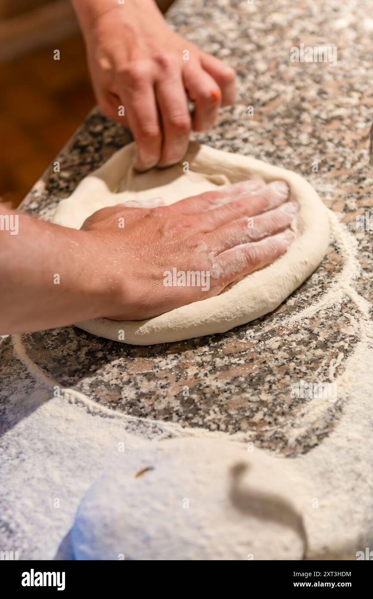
### For this image, determine the depth of the spot at 318,60. No need to be exact.
825 mm

### For this image, determine the depth of the raised dough crust near 185,185. No need to be exact.
702 mm

### For this image, determine the depth of the spot at 218,163. No need to be exact.
705 mm

### For this image, determine the depth of the spot at 347,361. No need to be exact.
584 mm

### For this image, determine the depth of the spot at 146,242. No need to be exact.
611 mm

